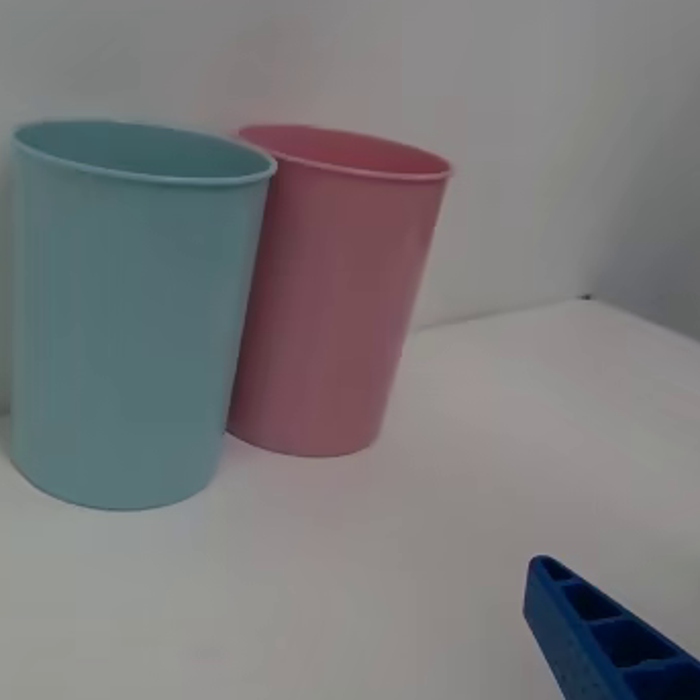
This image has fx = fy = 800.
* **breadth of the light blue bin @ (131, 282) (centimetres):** 14
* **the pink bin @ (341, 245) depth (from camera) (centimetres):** 54
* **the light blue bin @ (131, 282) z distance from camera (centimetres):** 45
